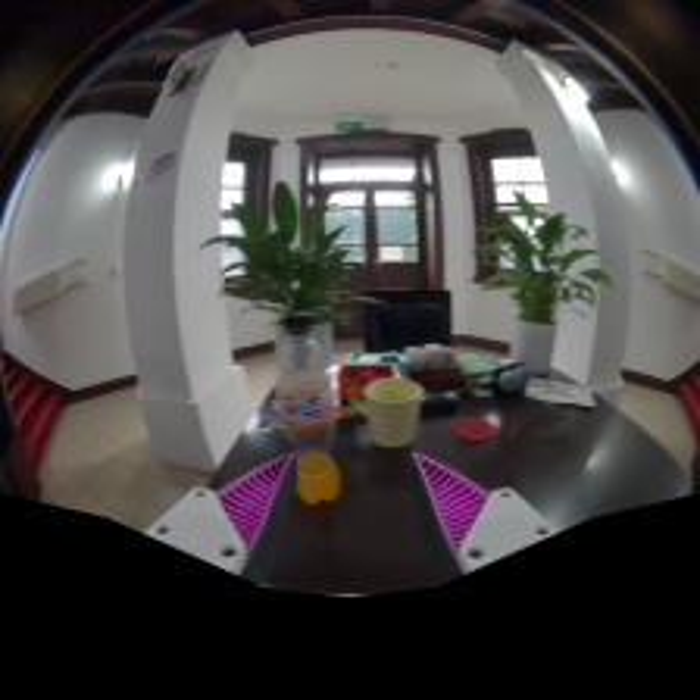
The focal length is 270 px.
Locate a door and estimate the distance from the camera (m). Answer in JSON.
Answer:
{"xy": [382, 220], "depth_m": 3.304}

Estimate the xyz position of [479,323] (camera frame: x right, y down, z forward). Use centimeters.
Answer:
(160.3, -31.4, 315.5)

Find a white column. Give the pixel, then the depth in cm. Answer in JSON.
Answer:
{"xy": [189, 251], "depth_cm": 104.5}

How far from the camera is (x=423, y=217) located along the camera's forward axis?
10.549 ft

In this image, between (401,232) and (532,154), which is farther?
(401,232)

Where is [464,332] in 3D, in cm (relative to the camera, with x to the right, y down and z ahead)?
(144.7, -20.2, 331.5)

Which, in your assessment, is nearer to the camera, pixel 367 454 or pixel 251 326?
pixel 367 454

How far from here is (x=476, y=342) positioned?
10.514 feet

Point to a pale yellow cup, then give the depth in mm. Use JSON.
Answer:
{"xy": [392, 410], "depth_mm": 414}

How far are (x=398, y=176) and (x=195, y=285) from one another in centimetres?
311.9

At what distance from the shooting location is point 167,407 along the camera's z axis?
3.758ft

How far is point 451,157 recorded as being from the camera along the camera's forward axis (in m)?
2.61

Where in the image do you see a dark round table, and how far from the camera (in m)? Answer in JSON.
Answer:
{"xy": [532, 470], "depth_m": 0.352}

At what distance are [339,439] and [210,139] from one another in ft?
5.05

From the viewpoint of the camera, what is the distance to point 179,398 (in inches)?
44.95

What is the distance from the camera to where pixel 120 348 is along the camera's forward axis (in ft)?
7.15

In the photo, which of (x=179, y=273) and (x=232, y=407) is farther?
(x=232, y=407)

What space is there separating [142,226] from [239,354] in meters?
2.48

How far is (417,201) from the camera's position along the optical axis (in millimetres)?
3177

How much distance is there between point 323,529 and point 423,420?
32.4 centimetres

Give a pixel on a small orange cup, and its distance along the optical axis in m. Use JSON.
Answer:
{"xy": [317, 479], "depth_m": 0.326}

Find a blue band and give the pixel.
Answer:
[301, 398]

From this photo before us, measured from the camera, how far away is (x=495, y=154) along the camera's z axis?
2.38 meters
